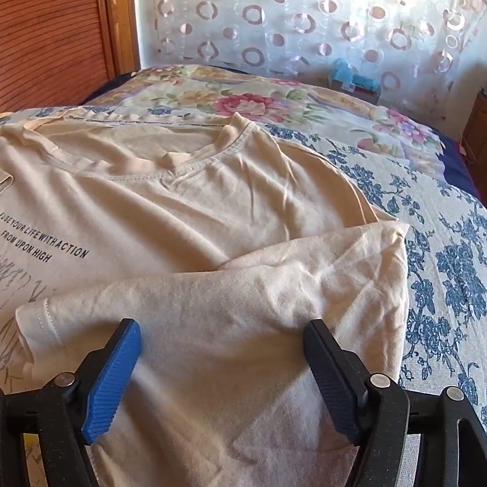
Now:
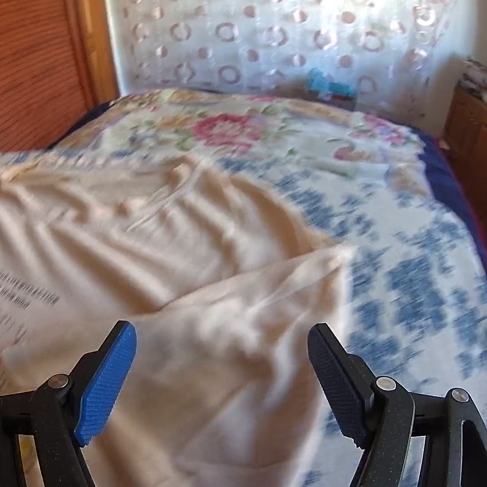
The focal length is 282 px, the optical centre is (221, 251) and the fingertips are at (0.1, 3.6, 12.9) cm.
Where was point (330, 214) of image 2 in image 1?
[381, 191]
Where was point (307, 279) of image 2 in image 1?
[370, 249]
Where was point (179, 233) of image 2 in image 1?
[230, 191]
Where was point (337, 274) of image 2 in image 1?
[397, 248]
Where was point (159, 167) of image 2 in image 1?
[203, 126]
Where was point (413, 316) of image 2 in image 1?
[460, 299]
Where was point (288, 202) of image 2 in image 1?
[343, 173]
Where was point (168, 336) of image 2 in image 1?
[226, 299]
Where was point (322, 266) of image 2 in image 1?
[383, 237]
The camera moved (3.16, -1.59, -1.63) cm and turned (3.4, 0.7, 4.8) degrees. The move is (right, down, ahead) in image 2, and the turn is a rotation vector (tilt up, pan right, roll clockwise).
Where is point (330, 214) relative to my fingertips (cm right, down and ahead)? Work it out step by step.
In image 1: (381, 191)
Lens distortion: too large to triangulate
Depth by eye ≈ 21.2 cm
Right of the camera ≈ 8.7 cm
Down from the camera ≈ -2.9 cm
From the fingertips = (right, down, depth) − fingertips = (8.7, -2.9, 21.2) − (0.1, 3.6, 12.9) = (8.6, -6.5, 8.3) cm
Between the fingers? no
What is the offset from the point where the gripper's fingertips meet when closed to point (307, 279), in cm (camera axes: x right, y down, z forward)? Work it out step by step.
In image 1: (370, 249)
Lens distortion: too large to triangulate
Depth by eye ≈ 16.4 cm
Right of the camera ≈ 5.2 cm
Down from the camera ≈ 1.7 cm
From the fingertips = (right, down, depth) − fingertips = (5.2, 1.7, 16.4) − (0.1, 3.6, 12.9) = (5.1, -1.9, 3.5) cm
Between the fingers? no
